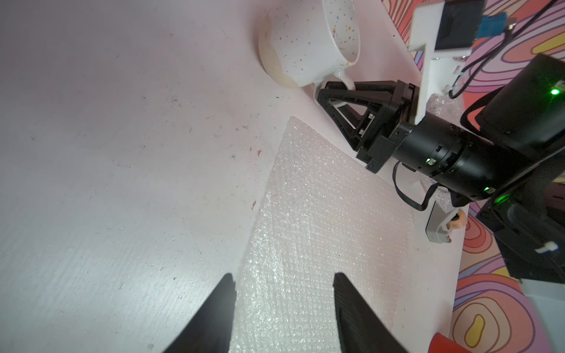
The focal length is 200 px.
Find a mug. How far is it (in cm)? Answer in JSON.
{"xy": [308, 46], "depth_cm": 20.7}
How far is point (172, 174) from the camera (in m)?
0.20
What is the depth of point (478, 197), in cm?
21.7
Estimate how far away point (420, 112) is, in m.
0.20
